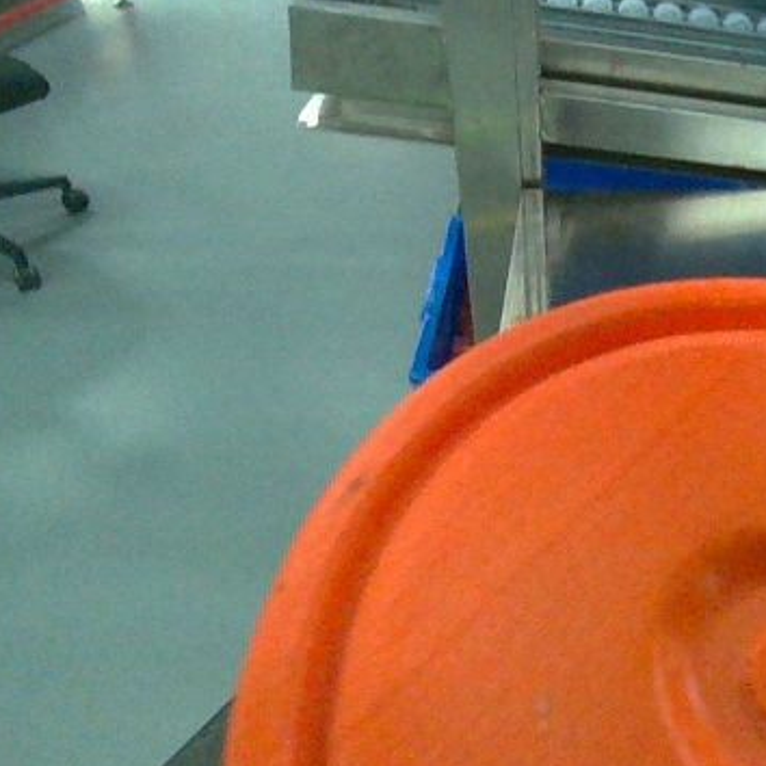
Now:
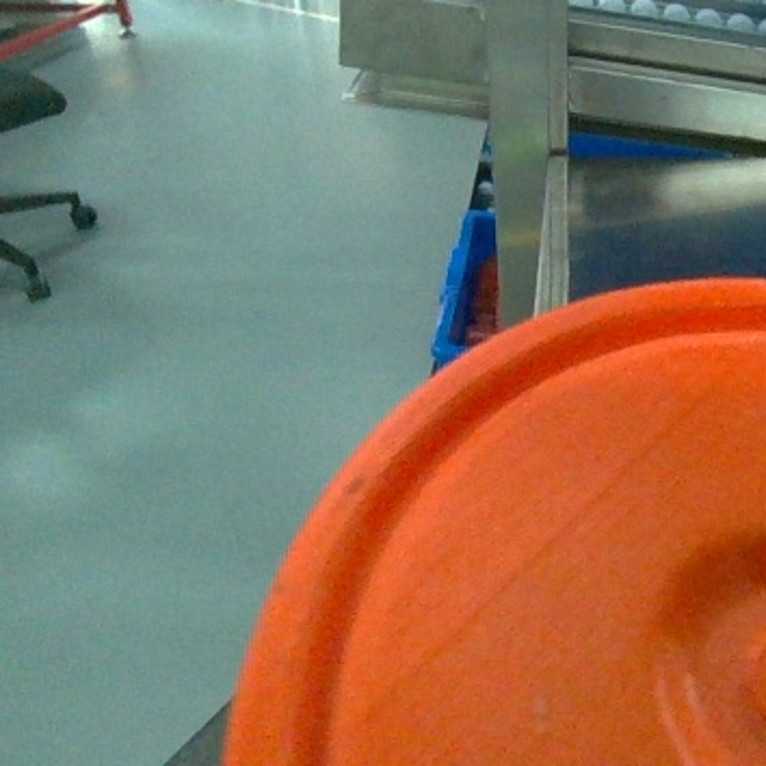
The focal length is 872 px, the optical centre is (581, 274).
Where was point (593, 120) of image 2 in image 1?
[570, 146]
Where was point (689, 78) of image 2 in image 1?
[675, 103]
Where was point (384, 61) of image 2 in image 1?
[341, 85]
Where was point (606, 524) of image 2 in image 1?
moved
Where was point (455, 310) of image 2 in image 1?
[437, 329]
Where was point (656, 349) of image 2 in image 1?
moved
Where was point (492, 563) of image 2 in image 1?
moved
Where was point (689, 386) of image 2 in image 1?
moved
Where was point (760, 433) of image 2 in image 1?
moved
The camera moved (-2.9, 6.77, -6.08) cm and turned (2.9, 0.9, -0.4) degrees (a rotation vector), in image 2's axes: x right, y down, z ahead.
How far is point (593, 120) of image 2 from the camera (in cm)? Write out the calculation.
Same point in image 1: (570, 146)
Lens distortion: small
With the camera's turn undone = (570, 146) rotated by (-2.9, -0.9, 0.4) degrees = (557, 191)
Parallax in y = 191 - 120 = 71 px
Pixels from centre = 191 - 274 = -83 px
Depth = (focal length * move down - pixels from centre * move ahead) / parallax = (872 * 6.77 - (-83) * (-6.08)) / 71 = (5903.44 - 504.64) / 71 = 5398.8 / 71 = 76.0 cm
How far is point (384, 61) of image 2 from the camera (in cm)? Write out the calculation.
Same point in image 1: (341, 85)
Lens distortion: small
With the camera's turn undone = (341, 85) rotated by (-2.9, -0.9, 0.4) degrees = (330, 128)
Parallax in y = 128 - 61 = 67 px
Pixels from centre = 128 - 274 = -146 px
Depth = (focal length * move down - pixels from centre * move ahead) / parallax = (872 * 6.77 - (-146) * (-6.08)) / 67 = (5903.44 - 887.68) / 67 = 5015.76 / 67 = 74.9 cm
